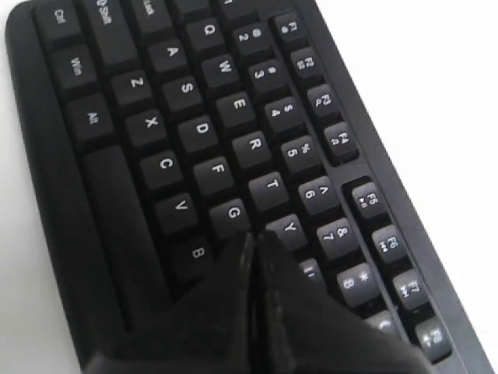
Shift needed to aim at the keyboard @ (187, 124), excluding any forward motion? left 3 centimeters / up 4 centimeters
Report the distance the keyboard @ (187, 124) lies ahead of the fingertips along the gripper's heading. 5 centimeters
